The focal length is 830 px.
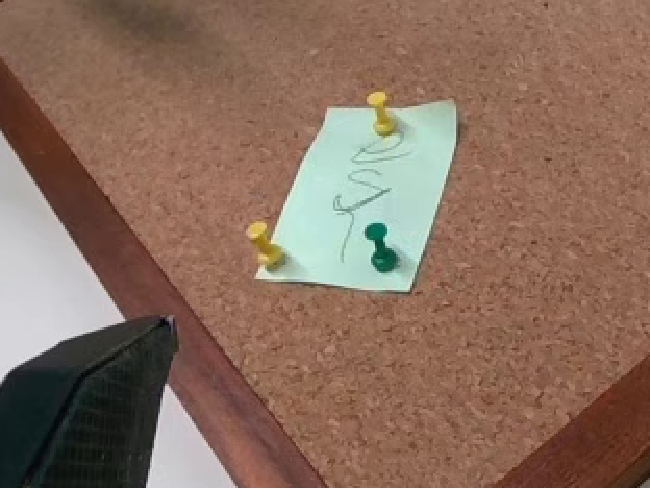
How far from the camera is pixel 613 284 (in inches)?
8.42

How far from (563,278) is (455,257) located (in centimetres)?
3.2

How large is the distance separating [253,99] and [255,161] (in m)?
0.04

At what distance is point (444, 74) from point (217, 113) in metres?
0.09

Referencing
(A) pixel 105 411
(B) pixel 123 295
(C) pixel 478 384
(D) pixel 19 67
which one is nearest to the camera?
(A) pixel 105 411

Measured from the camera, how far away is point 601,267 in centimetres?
21.8

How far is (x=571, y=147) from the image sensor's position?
0.825 ft

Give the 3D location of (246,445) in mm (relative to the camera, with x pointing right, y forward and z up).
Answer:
(-20, 213, -53)

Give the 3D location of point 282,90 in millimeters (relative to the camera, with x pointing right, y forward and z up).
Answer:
(-16, 310, 57)

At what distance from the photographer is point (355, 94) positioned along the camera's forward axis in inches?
11.68

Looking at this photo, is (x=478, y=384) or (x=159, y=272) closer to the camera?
(x=478, y=384)

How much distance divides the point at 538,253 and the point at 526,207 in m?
0.02

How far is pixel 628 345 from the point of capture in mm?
201

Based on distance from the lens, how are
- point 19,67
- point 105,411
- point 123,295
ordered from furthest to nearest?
point 19,67 → point 123,295 → point 105,411

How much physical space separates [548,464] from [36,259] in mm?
192

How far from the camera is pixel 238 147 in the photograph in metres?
0.29

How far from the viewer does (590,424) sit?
0.19 m

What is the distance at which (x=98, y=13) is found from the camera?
15.25 inches

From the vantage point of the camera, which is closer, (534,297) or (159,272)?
(534,297)

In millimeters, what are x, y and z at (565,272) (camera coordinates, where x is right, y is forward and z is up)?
(66, 221, -8)

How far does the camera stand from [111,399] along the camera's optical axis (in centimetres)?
8.1

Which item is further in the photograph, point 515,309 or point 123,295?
point 123,295

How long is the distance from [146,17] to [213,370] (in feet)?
0.66
